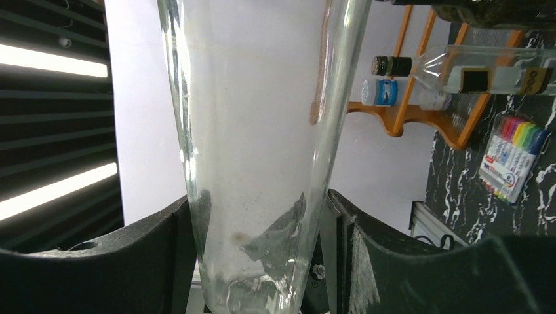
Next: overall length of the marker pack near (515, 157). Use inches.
I'd guess 5.6 inches.
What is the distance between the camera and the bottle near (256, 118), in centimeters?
Close to 8.4 centimeters.
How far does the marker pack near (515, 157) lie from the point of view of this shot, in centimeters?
The marker pack near (515, 157) sits about 48.6 centimeters away.
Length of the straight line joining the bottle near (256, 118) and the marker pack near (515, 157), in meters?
Looks like 0.578 meters.
